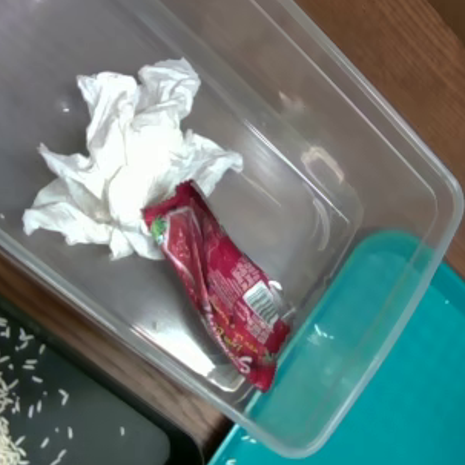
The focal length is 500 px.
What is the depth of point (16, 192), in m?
0.298
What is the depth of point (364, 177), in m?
0.350
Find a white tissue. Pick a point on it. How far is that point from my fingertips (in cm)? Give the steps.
Where the fingertips would meet: pixel (228, 445), depth ≈ 9.5 cm
White tissue: pixel (145, 157), depth ≈ 27.5 cm
Ahead = object depth - fingertip depth = 27.5 - 9.5 = 18.0 cm
Right of the fingertips ≈ -4.8 cm
Down from the fingertips ≈ -9.5 cm
Total distance = sqrt(ahead^2 + right^2 + down^2) = sqrt(18.0^2 + (-4.8)^2 + (-9.5)^2) = 20.9 cm
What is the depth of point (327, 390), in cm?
26.9
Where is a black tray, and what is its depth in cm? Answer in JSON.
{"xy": [141, 464], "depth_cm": 31.7}
